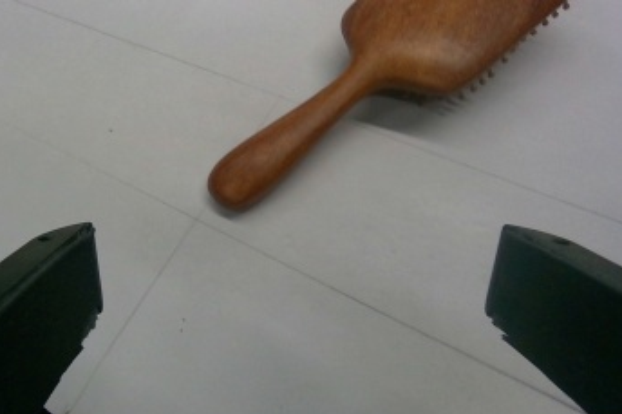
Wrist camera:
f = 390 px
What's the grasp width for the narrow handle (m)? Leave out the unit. 0.02
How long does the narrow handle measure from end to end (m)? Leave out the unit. 0.10
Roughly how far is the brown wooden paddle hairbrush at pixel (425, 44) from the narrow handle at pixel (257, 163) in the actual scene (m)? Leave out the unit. 0.10
